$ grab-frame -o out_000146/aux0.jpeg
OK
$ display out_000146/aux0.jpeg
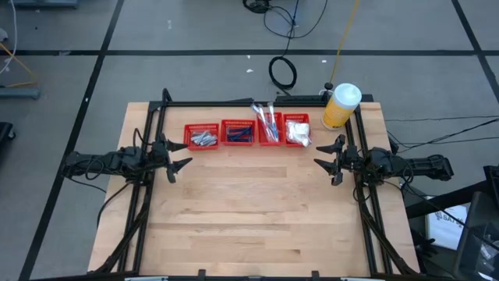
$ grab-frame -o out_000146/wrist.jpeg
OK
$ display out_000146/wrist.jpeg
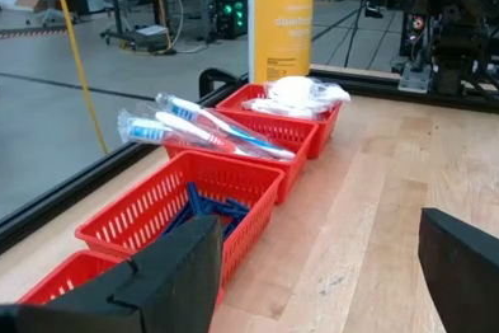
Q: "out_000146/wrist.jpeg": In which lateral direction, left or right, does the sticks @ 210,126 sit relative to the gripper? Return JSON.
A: {"value": "left"}
